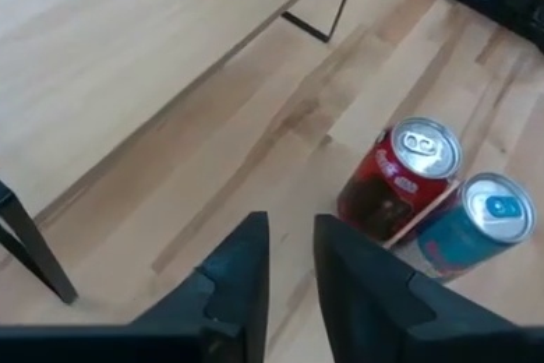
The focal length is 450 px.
Question: In which direction and by how much should the end effector translate sideways to align with the blue can at (x=465, y=232)? (in mm) Number only. Count right as positive.
Answer: 134

Question: How far must the end effector move forward until its tips are level with the blue can at (x=465, y=232)? (in mm) Number only.
Answer: 171

